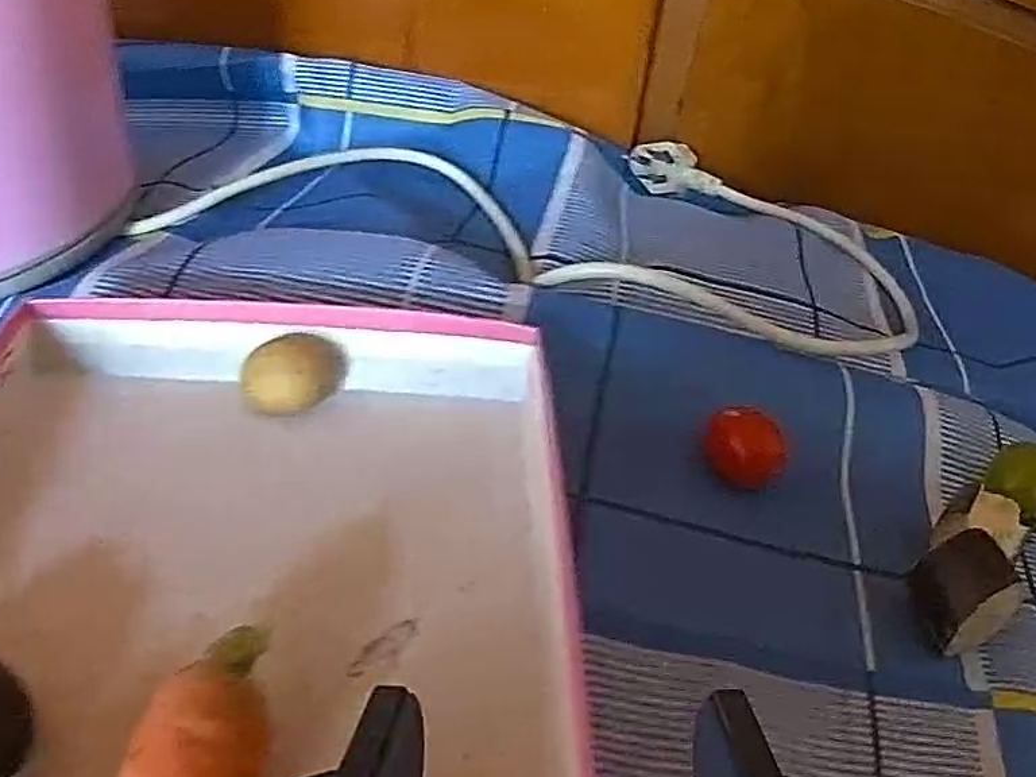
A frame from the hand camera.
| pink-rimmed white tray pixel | (563, 578) |
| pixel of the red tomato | (747, 443) |
